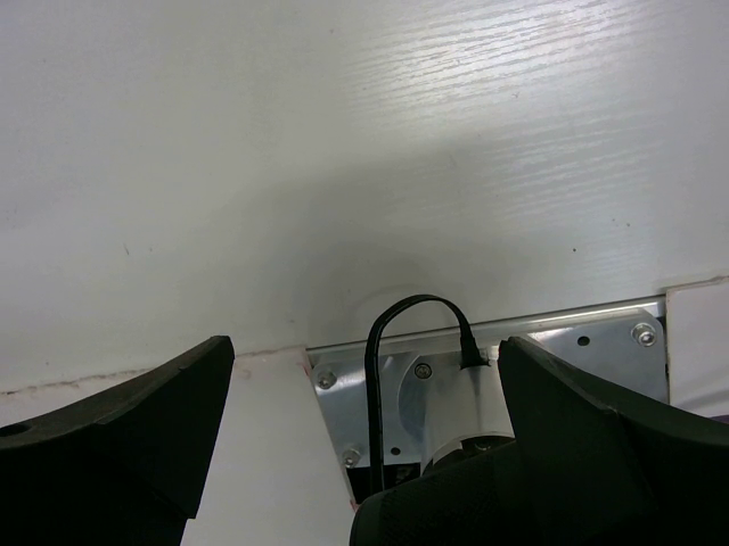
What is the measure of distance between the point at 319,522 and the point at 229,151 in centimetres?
26.4

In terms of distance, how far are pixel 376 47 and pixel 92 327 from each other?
0.842 feet

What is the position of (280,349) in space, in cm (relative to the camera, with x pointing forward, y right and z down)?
(28.4, -5.8, 4.5)

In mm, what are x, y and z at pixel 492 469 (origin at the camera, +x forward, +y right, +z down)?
(147, 40, 63)

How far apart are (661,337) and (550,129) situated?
0.117 metres

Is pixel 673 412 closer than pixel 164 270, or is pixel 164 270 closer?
pixel 673 412

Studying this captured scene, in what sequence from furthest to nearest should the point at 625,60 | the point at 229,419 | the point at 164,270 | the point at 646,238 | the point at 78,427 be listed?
the point at 229,419
the point at 164,270
the point at 646,238
the point at 625,60
the point at 78,427

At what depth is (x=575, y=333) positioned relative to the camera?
9.51 inches

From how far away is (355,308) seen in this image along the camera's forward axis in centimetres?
26.7

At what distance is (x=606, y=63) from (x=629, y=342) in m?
0.135

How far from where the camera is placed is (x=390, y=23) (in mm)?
215

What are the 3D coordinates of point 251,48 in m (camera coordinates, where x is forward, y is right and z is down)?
(0.229, -0.063, -0.119)

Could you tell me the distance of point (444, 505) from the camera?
140 millimetres

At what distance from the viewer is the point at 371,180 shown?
0.241 metres

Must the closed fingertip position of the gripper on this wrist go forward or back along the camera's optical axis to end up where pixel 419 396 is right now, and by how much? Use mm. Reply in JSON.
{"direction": "forward", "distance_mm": 97}

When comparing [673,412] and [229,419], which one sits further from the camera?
[229,419]

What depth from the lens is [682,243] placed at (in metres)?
0.226

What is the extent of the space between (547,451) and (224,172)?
218 mm

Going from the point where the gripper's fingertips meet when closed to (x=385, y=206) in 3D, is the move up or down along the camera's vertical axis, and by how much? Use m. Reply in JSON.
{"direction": "up", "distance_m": 0.061}

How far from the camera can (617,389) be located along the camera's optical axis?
0.093 meters

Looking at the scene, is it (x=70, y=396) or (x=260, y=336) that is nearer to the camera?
(x=260, y=336)

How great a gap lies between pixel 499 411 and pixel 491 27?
17.9 cm

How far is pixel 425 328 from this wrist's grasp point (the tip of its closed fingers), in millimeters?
120

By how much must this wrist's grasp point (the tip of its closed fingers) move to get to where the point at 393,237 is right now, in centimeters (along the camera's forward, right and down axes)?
(10.1, 1.4, -4.5)

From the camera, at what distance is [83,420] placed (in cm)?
8.2

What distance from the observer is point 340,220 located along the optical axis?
0.824ft

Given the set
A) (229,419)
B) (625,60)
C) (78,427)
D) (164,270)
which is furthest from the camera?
(229,419)
